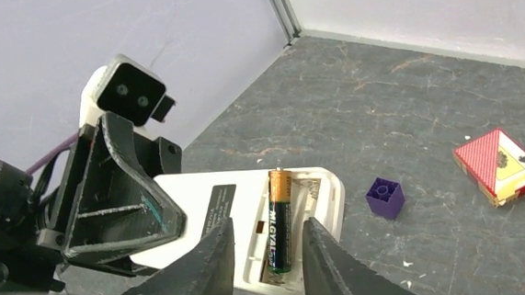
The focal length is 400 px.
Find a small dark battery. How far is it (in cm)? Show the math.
Location: (281, 259)
Endpoints: (280, 169), (280, 273)
Apparent size = 273 - 169 = 104 px
Physical size ≈ 4.2 cm
Distance from the camera = focal length * physical size / apparent size = 400 * 4.2 / 104 = 16.2 cm
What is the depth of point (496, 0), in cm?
56.1
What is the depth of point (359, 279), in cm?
8.8
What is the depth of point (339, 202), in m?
0.160
